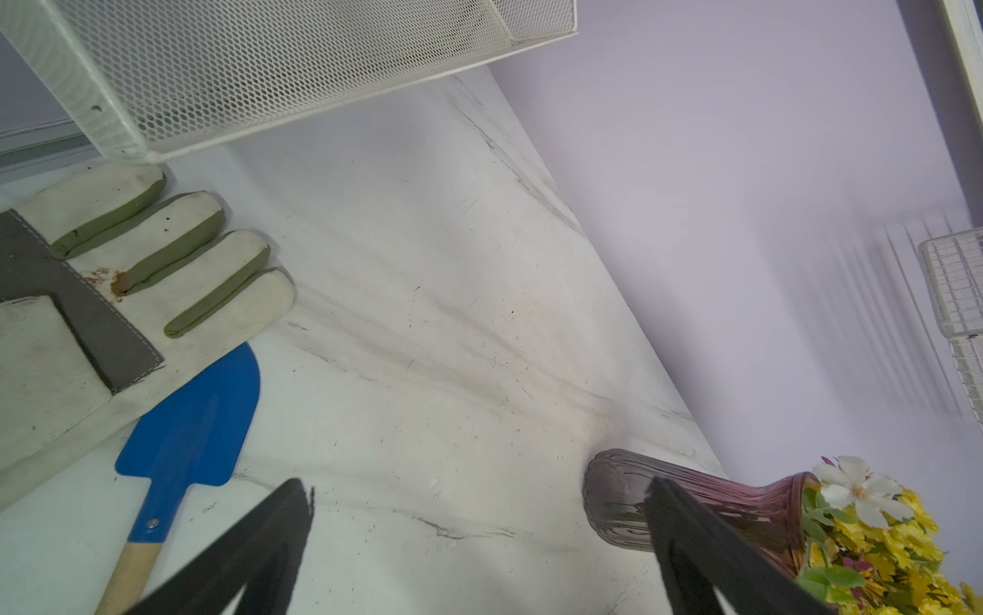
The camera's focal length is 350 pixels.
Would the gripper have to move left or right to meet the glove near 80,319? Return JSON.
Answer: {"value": "left"}
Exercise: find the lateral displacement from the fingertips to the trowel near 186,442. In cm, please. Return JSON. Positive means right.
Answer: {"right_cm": -20.2}
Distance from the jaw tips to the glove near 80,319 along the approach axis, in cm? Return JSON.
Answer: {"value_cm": 12.8}
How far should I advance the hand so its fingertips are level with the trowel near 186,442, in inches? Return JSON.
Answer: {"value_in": 4.2}
